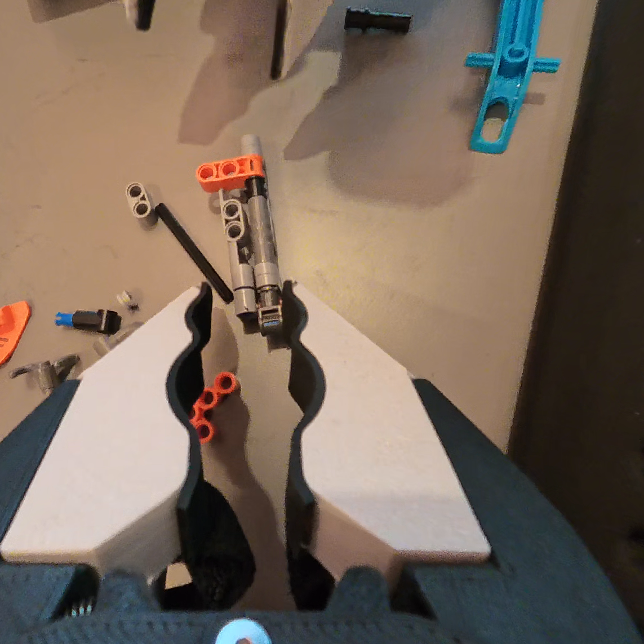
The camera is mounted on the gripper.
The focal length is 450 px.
The spot at pixel x=94, y=390 is at a depth of 0.084 metres.
The extra depth of the spot at pixel x=357, y=266 over the spot at pixel x=302, y=391 is 0.059 metres.
The spot at pixel x=527, y=327 has a depth from the camera of 0.159 metres.
The scene depth at the spot at pixel x=495, y=22 is 0.183 metres.
